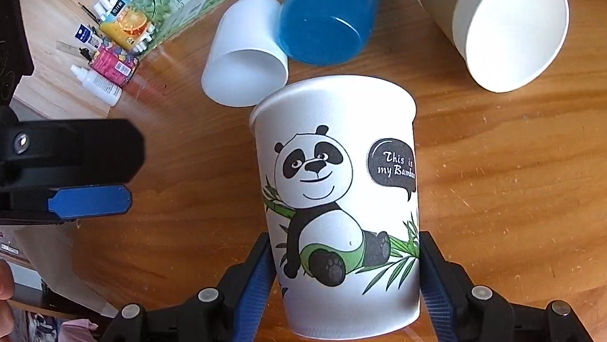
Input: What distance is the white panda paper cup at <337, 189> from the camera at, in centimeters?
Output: 8
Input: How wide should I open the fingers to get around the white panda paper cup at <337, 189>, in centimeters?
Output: 5
